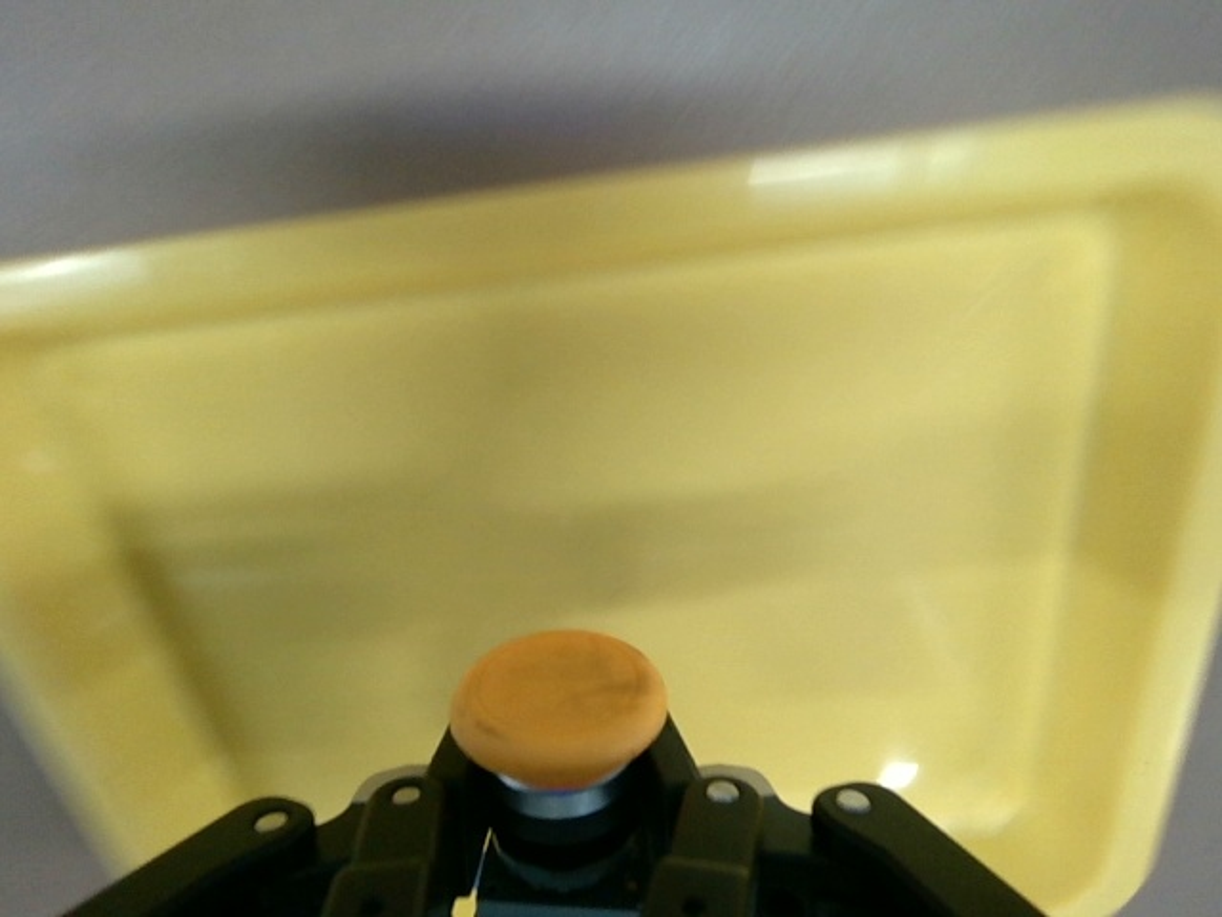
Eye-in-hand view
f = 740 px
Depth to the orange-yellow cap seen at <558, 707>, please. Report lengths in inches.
approximately 5.1 in

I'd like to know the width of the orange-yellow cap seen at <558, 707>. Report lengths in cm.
approximately 3.8 cm

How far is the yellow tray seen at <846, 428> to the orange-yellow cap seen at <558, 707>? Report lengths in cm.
approximately 11.4 cm

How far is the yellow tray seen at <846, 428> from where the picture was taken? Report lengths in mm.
approximately 200 mm

